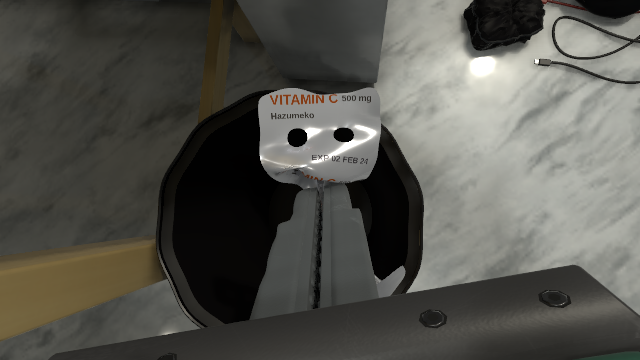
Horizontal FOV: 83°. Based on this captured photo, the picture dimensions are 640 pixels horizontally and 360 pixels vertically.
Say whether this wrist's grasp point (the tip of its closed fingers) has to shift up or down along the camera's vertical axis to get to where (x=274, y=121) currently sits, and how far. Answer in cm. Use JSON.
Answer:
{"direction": "up", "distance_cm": 4.2}

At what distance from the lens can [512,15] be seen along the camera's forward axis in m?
0.58

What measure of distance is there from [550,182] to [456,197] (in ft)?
0.50

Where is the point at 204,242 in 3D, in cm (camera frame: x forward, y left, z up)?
(42.5, 13.4, -7.3)

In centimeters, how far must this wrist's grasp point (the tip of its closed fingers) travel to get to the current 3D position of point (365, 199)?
45.4

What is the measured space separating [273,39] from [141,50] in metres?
0.34

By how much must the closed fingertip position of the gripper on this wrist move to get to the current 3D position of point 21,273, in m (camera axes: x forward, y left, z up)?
(0.034, 0.181, -0.042)

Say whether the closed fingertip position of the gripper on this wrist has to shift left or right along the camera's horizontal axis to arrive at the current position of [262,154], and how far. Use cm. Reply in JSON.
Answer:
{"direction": "left", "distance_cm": 3.0}

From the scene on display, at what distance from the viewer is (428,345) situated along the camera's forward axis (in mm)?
59

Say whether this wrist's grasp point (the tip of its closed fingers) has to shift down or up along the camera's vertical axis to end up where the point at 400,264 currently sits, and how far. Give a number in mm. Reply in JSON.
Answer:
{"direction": "down", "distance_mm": 68}

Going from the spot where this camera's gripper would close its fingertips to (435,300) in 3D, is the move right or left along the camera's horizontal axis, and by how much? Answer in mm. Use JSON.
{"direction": "right", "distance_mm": 19}

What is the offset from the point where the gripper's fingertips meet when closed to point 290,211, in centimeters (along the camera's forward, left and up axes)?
(46.0, 5.5, -4.2)

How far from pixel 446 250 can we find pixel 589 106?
336 mm

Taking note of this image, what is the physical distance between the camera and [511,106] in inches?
24.43

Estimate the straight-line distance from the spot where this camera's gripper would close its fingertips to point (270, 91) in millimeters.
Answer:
204

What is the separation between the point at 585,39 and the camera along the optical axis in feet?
2.02

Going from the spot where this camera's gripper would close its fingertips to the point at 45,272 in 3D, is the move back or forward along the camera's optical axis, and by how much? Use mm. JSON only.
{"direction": "forward", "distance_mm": 51}

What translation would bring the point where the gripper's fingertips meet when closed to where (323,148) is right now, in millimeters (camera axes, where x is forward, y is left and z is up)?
(-15, 1, 29)

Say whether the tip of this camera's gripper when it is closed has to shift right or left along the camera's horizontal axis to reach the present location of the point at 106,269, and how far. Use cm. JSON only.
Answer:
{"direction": "left", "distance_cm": 17.4}

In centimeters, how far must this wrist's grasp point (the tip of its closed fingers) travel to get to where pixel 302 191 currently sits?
1.6
